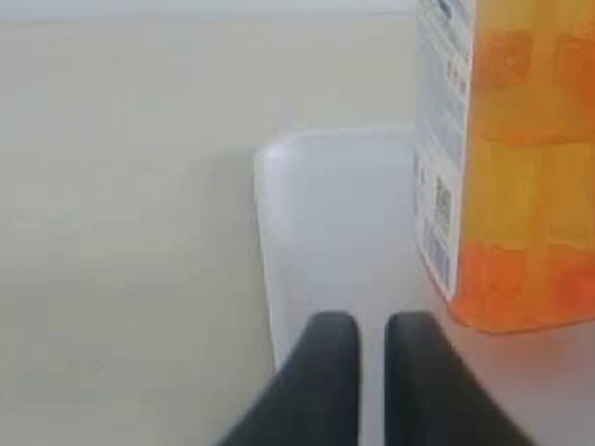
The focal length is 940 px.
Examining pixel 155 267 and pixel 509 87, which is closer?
pixel 509 87

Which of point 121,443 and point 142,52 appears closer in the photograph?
point 121,443

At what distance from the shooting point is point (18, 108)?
0.575m

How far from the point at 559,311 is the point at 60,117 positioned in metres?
0.332

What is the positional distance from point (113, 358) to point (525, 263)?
17.3 cm

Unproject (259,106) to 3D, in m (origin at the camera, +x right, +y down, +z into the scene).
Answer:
(-0.023, -0.071, 0.573)

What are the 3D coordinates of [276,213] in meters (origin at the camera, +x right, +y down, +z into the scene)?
(-0.010, -0.005, 0.475)

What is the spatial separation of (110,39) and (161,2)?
0.044 meters

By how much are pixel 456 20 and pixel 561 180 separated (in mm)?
67

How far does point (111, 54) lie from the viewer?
63.5 cm

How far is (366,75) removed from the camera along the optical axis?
60.8 cm

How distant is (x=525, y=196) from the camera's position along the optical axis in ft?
1.046

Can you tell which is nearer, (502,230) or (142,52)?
(502,230)

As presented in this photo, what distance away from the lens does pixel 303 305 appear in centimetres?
41.9

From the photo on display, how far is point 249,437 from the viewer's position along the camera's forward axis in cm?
8.5

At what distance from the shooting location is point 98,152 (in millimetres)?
532

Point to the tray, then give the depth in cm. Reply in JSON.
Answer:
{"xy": [347, 226], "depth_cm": 46.7}

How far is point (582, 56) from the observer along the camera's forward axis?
28.9cm

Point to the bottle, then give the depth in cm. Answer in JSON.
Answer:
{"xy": [565, 127], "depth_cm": 30.3}
